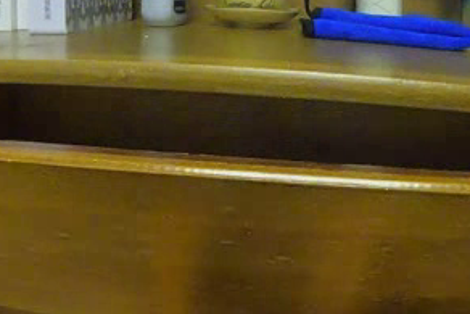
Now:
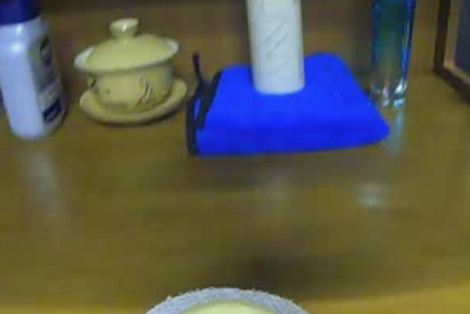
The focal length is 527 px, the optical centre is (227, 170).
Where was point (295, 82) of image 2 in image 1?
[394, 12]
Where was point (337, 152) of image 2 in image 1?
[431, 50]
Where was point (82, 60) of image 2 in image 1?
out of view
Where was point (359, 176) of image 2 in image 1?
[454, 57]
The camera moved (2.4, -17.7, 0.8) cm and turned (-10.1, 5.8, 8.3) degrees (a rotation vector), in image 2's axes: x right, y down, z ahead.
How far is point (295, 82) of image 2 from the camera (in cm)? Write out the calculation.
Match in image 1: (394, 12)
Lens distortion: too large to triangulate
Depth ~ 41.7 cm
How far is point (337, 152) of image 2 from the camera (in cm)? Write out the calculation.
Match in image 1: (431, 50)
Lens distortion: too large to triangulate
Depth ~ 35.7 cm
